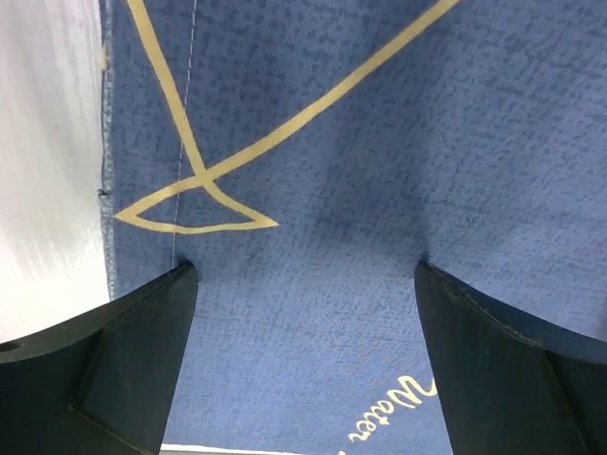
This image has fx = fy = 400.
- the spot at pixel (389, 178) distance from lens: 4.8 in
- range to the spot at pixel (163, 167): 4.5 in
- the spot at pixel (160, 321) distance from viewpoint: 4.5 in
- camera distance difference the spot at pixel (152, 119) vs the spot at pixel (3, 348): 1.2 in
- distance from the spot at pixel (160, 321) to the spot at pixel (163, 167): 1.8 in
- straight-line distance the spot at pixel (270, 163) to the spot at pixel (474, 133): 2.3 in
